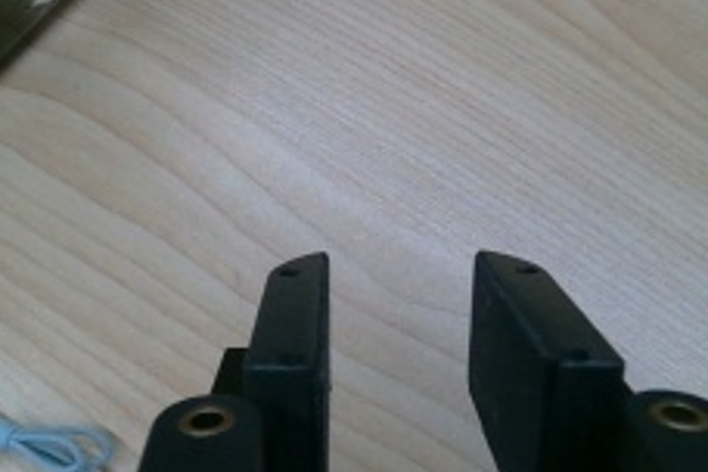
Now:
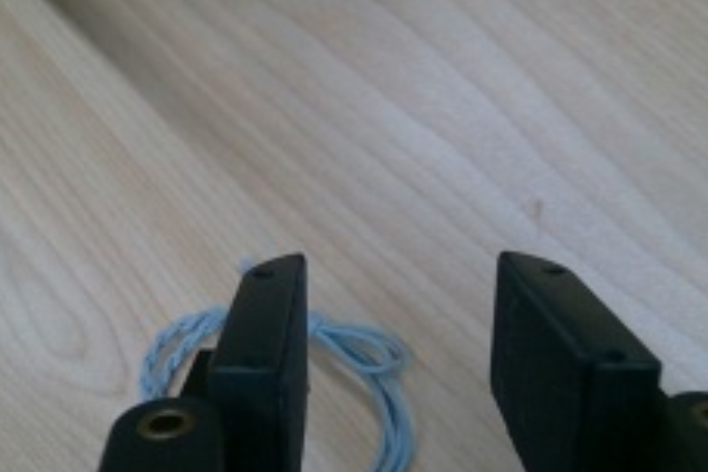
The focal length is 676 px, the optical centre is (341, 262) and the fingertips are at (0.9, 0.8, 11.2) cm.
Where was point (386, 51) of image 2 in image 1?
[84, 153]
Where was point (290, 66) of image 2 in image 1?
out of view
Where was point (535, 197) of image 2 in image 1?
[234, 268]
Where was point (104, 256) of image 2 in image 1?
out of view
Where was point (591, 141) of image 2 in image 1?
[284, 206]
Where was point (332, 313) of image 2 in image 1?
[40, 417]
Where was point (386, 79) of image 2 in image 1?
[85, 179]
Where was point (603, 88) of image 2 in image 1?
[292, 155]
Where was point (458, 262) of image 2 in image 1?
[164, 345]
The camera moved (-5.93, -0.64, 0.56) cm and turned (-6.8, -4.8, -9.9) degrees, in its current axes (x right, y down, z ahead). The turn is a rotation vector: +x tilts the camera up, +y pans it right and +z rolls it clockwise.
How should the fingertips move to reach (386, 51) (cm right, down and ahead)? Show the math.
In image 1: (84, 153)
Lens distortion: small
Corrected for the turn = (84, 153) rotated by (6.8, 4.8, 9.9) degrees = (169, 35)
Disparity in x = 169 - 386 = -217 px
Pixels from centre = 169 - 341 = -172 px
Depth = (focal length * move right - pixels from centre * move ahead) / disparity = (676 * (-5.93) - (-172) * 0.56) / (-217) = (-4008.68 - (-96.32)) / (-217) = -3912.36 / (-217) = 18.0 cm
Right of the camera = (x - centre x) * depth / focal length = (386 - 341) * 18.0 / 676 = 1.2 cm
Down from the camera = (y - centre y) * depth / focal length = (51 - 262) * 18.0 / 676 = -5.6 cm
From the fingertips = (right, down, depth) - fingertips = (1.2, -5.6, 18.0) - (0.9, 0.8, 11.2) = (0.3, -6.4, 6.8) cm
If I closed now, would that point be between the fingertips? no
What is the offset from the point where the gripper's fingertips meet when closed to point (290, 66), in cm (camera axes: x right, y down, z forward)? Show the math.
In image 1: out of view, so can't triangulate
Estimated depth: about 17.9 cm
Right of the camera = (x - centre x) * depth / focal length = (290 - 341) * 17.9 / 676 = -1.4 cm
Down from the camera = (y - centre y) * depth / focal length = (66 - 262) * 17.9 / 676 = -5.2 cm
From the fingertips = (right, down, depth) - fingertips = (-1.4, -5.2, 17.9) - (0.9, 0.8, 11.2) = (-2.3, -6.0, 6.7) cm
If I closed now, would that point be between the fingertips? no
